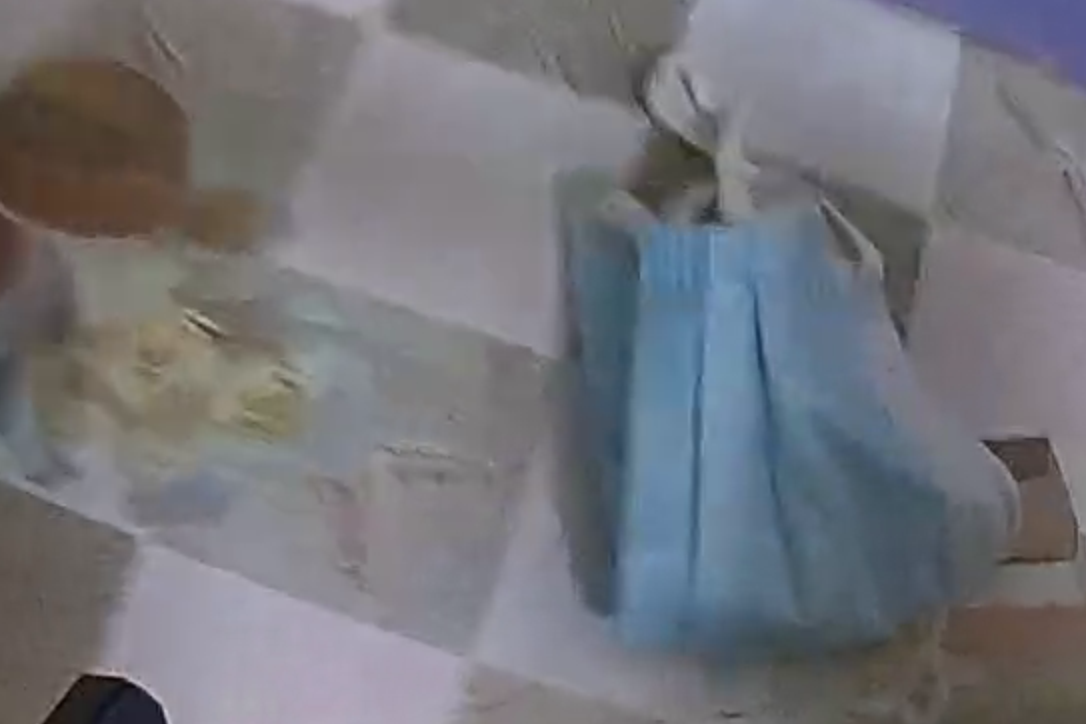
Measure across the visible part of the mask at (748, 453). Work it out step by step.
Actual size ≈ 11.3 cm
Edges: (582, 182), (865, 644)
Size in pixels = √((865 - 582)² + (644 - 182)²) = 542 px
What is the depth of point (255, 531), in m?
0.22
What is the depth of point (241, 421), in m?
0.23
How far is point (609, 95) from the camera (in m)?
0.27
